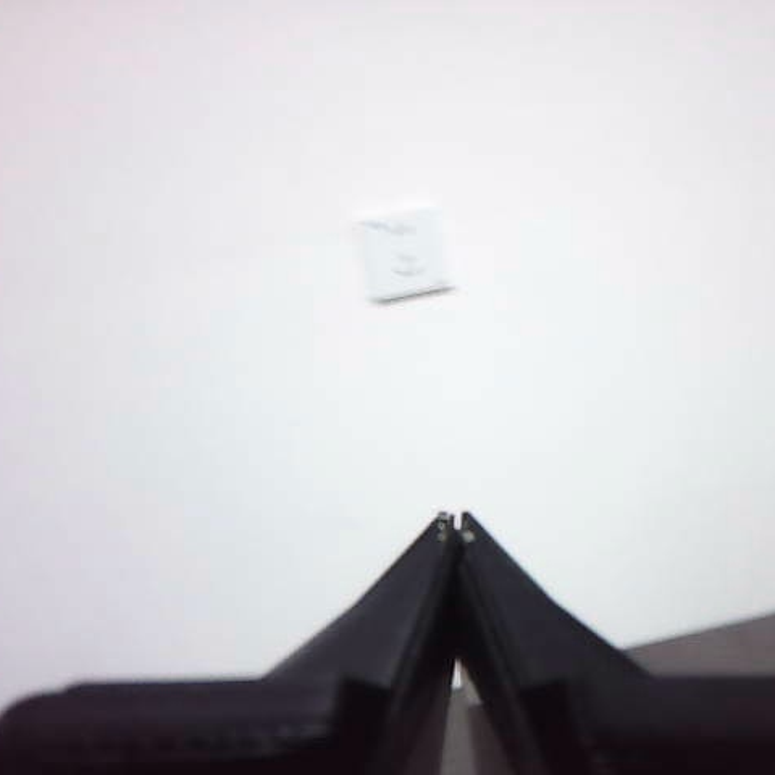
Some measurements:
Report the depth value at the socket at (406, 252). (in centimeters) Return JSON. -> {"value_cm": 81.9}
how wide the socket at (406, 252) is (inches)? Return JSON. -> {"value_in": 3.8}
